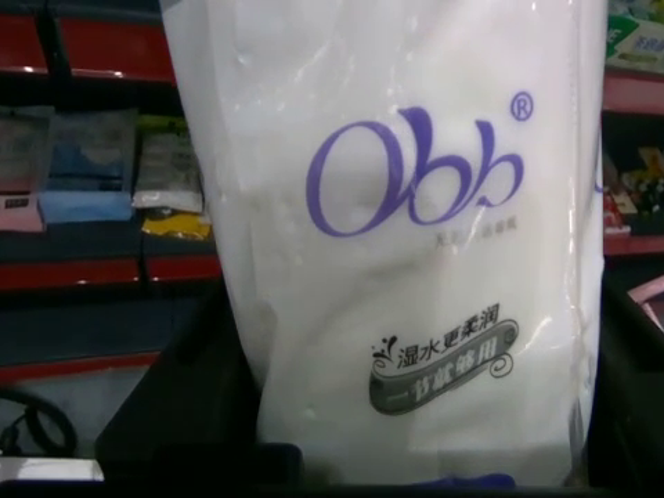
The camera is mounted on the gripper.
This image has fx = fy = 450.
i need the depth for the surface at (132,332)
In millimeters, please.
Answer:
1025 millimeters.
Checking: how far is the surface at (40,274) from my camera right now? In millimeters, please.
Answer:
Close to 698 millimeters.
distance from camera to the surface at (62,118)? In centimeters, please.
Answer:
I'd estimate 74.3 centimeters.
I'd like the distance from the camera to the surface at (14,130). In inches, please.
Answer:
About 28.1 inches from the camera.
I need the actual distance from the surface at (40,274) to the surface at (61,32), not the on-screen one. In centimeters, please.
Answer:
I'd say 46.3 centimeters.
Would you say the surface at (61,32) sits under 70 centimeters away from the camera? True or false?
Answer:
True.
